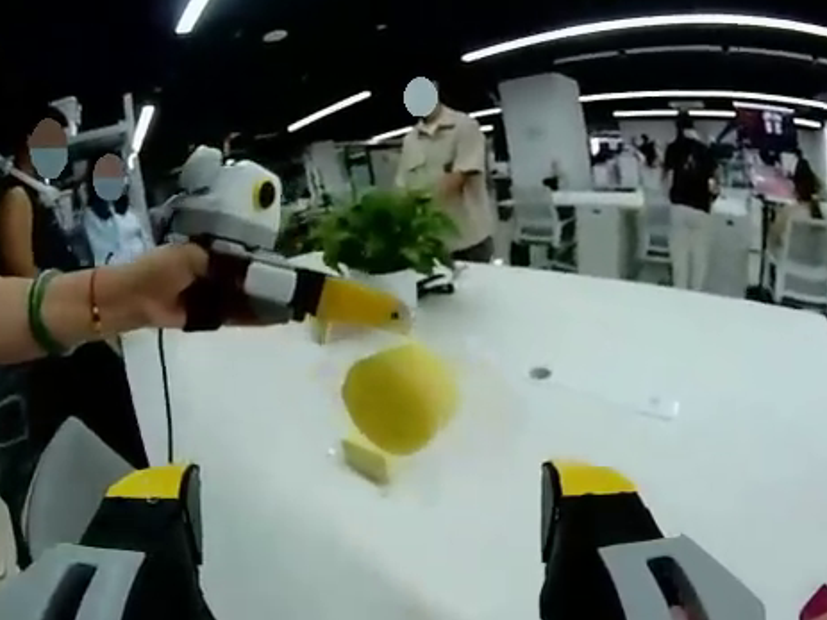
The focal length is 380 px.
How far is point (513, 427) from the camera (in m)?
0.487
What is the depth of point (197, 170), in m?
0.254
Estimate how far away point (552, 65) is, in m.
4.389
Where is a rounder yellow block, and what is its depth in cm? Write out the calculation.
Location: (399, 393)
Opposite edges: (365, 359), (437, 431)
Size in pixels = √((437 − 365)² + (431 − 359)²) = 102 px
True size ≈ 6.8 cm
Depth = focal length × true size / size in pixels = 380 × 6.8 / 102 = 25.3 cm
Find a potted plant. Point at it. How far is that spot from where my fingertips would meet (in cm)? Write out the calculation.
Where the fingertips would meet: pixel (400, 457), depth ≈ 12.8 cm
Potted plant: pixel (388, 236), depth ≈ 86.5 cm
Forward = object depth − fingertip depth = 86.5 − 12.8 = 73.7 cm
Right of the fingertips ≈ 3.3 cm
Down from the fingertips ≈ -20.9 cm
Distance = √(forward² + right² + down²) = √(73.7² + 3.3² + (-20.9)²) = 76.7 cm
